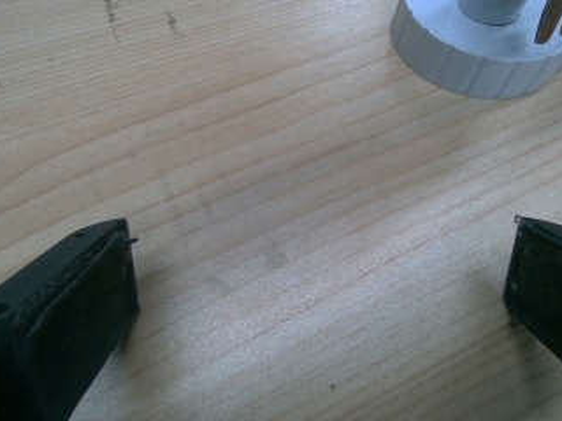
Of the pair point [158, 23] and point [227, 404], the one farther out is point [158, 23].
Between point [167, 383] and point [413, 314], the distance is 6.0 cm.
The photo places point [429, 220] at a depth of 10.4 cm.
In the comparison between point [69, 393] and point [413, 314], the closer to the camera is point [69, 393].
Point [146, 346] lies at roughly 8.9 cm from the camera.
From the lens, point [167, 383] is about 8.5 cm away.
